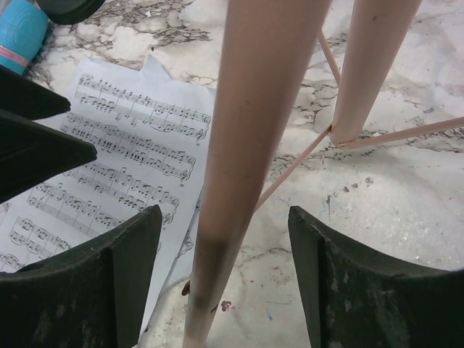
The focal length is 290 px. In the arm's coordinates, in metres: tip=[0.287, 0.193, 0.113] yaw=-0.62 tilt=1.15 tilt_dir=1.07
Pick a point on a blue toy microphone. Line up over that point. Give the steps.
Blue toy microphone: at (23, 21)
Spot straight below the gripper: (258, 227)
Error right in the image ≈ -0.260 m
Error up in the image ≈ 0.241 m
Image right, in the arm's axes = (cos(yaw), sin(yaw)) = (cos(-0.62), sin(-0.62)) = (0.814, -0.581)
Image up, in the arm's axes = (-sin(yaw), cos(yaw)) = (0.581, 0.814)
Move = error right × image right + error up × image up = -0.260 × (0.814, -0.581) + 0.241 × (0.581, 0.814) = (-0.072, 0.347) m
Target = tip + move = (0.287, 0.193) + (-0.072, 0.347) = (0.215, 0.540) m
Distance to move = √((-0.072)² + 0.347²) = 0.354 m
Lined up already (within 0.02 m)? 0.354 ≥ 0.02, so no
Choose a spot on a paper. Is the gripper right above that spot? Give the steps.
Paper: at (146, 122)
Spot straight below the gripper: (258, 227)
Error right in the image ≈ -0.111 m
Error up in the image ≈ 0.107 m
Image right, in the arm's axes = (cos(yaw), sin(yaw)) = (cos(-0.62), sin(-0.62)) = (0.814, -0.581)
Image up, in the arm's axes = (-sin(yaw), cos(yaw)) = (0.581, 0.814)
Move = error right × image right + error up × image up = -0.111 × (0.814, -0.581) + 0.107 × (0.581, 0.814) = (-0.028, 0.152) m
Target = tip + move = (0.287, 0.193) + (-0.028, 0.152) = (0.259, 0.345) m
Distance to move = √((-0.028)² + 0.152²) = 0.155 m
Lined up (within 0.02 m)? 0.155 ≥ 0.02, so no
